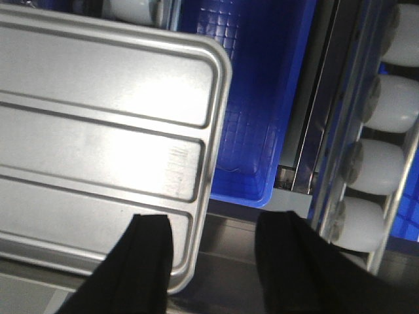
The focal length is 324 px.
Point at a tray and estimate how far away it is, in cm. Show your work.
Location: (98, 131)
Edges: (77, 273), (119, 23)
Size in the image = √((119 − 77)² + (273 − 23)²) = 254 px
Actual size ≈ 13.2 cm
Depth = focal length × actual size / size in the image = 324 × 13.2 / 254 = 16.8 cm
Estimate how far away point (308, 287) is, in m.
0.074
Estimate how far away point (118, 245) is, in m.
0.088
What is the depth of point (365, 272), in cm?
7.5
